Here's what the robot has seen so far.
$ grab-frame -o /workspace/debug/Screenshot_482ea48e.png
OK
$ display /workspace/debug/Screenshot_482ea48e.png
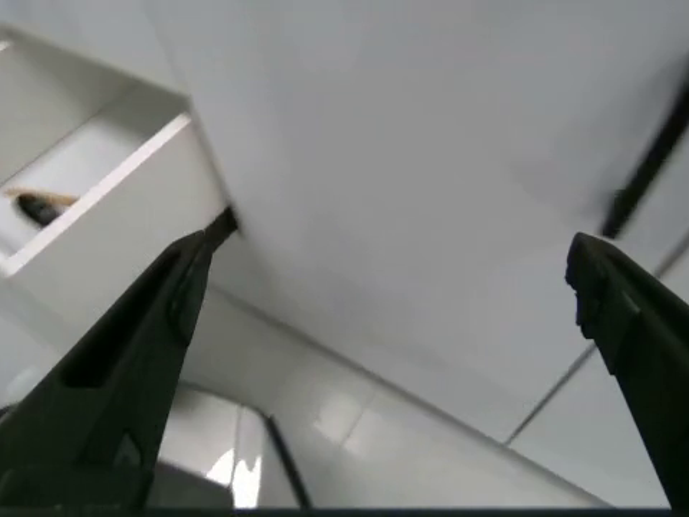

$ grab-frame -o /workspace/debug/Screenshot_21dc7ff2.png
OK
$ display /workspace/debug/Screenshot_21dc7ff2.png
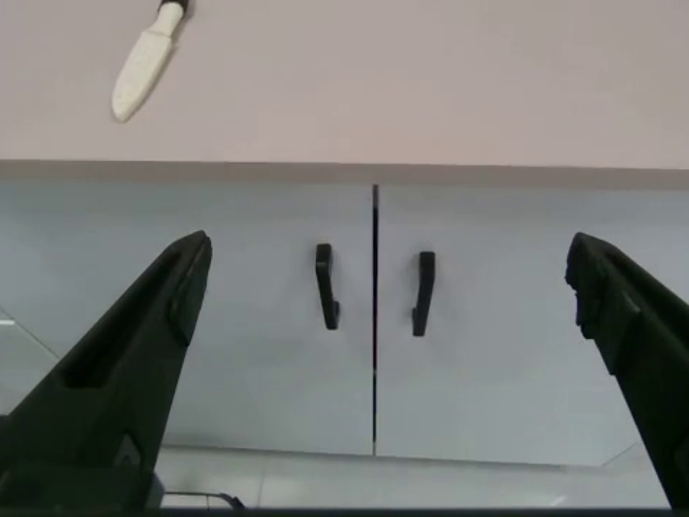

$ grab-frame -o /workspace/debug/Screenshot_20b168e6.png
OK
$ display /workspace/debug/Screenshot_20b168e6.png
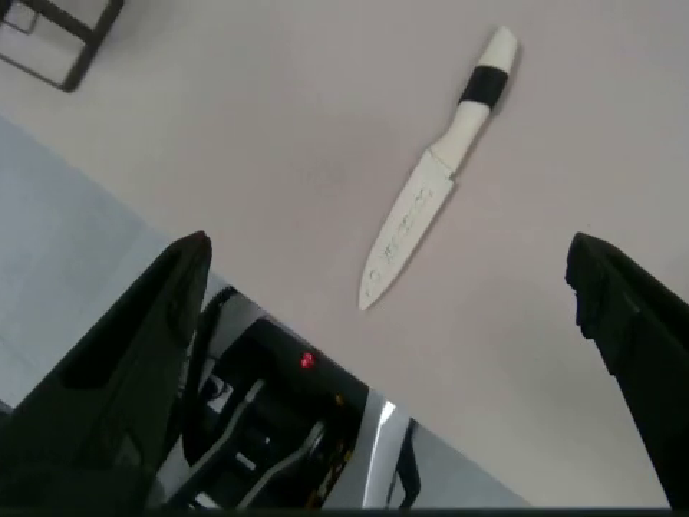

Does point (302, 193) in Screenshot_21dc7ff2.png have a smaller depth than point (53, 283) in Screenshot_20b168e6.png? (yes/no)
yes
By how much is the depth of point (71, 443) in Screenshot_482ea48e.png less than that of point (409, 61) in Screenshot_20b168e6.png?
0.251 meters
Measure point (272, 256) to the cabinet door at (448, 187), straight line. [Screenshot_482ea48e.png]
around 0.316 meters
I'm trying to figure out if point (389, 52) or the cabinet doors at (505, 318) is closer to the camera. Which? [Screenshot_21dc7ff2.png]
point (389, 52)
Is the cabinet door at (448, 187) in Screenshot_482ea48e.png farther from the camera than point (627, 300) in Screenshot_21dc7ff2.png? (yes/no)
yes
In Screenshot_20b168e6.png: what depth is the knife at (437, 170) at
around 0.300 meters
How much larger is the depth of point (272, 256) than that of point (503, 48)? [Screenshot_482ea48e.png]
around 0.364 meters
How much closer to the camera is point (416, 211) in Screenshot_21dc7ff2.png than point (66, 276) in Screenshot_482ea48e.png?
0.084 meters
